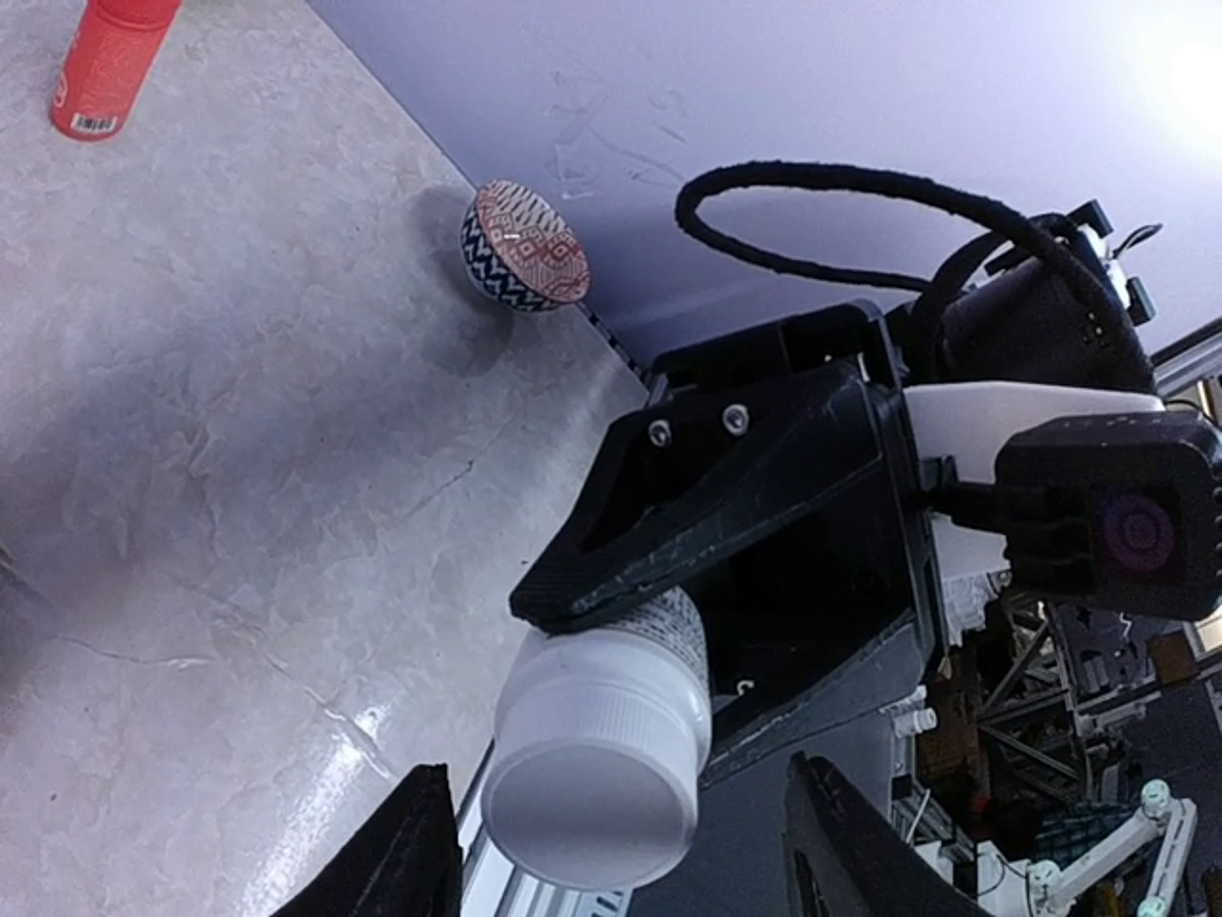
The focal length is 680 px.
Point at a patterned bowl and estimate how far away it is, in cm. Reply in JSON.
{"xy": [524, 256], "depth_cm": 47.3}
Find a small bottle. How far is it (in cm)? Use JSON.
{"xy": [121, 33], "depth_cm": 22.9}
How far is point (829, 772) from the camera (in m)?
0.08
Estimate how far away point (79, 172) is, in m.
0.27
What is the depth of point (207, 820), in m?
0.21
